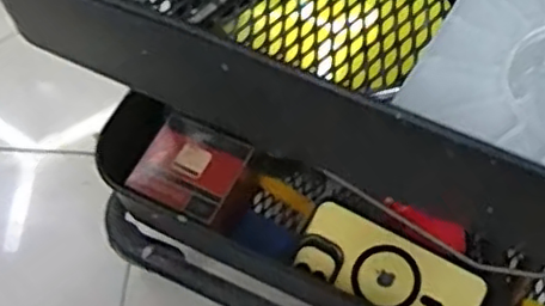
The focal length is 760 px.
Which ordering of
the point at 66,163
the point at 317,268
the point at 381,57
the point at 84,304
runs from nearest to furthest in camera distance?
the point at 381,57 → the point at 317,268 → the point at 84,304 → the point at 66,163

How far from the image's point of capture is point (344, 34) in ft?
1.400

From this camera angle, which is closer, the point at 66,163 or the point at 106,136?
the point at 106,136

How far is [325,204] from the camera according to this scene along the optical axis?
615 millimetres

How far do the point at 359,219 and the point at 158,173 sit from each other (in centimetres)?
16.8

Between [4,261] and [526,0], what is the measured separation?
24.93 inches

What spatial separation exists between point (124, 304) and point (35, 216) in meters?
0.147

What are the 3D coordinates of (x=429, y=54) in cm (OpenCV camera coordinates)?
(7.9, -4.9, 37.2)

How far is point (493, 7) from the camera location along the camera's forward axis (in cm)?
38.1

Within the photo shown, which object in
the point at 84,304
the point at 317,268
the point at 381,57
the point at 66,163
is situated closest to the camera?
the point at 381,57

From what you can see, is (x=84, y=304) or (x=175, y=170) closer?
(x=175, y=170)

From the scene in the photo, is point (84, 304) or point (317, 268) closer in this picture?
point (317, 268)

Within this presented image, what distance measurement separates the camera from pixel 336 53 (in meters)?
0.420

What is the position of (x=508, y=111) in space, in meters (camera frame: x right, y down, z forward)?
(0.113, -0.020, 0.357)

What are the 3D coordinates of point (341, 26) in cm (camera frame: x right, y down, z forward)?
(4.0, -7.2, 42.9)

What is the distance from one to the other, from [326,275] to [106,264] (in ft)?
0.969

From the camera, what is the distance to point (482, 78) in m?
0.365

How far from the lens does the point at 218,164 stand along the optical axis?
61.7 centimetres

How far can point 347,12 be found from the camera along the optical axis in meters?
0.432

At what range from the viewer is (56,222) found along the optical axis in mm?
840

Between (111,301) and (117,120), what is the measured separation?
0.244m

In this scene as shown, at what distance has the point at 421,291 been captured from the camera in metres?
0.600

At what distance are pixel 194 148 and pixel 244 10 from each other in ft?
0.665
